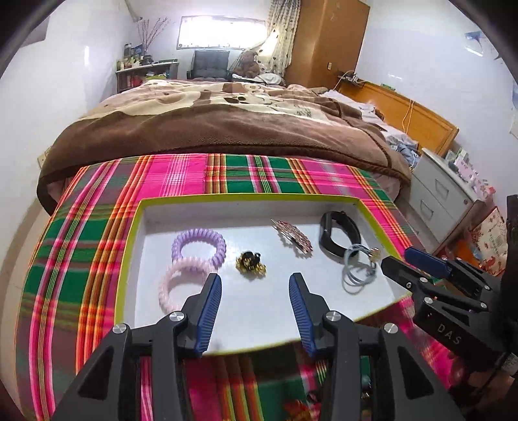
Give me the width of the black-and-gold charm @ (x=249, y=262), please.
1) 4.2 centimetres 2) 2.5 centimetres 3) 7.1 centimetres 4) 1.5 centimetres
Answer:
2) 2.5 centimetres
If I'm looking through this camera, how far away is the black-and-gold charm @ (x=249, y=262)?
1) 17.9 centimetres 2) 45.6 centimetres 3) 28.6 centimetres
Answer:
1) 17.9 centimetres
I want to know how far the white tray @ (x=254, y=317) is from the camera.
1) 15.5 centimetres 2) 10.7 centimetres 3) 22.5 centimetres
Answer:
1) 15.5 centimetres
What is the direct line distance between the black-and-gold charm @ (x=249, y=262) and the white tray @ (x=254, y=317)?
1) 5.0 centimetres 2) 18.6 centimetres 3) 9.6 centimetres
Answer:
1) 5.0 centimetres
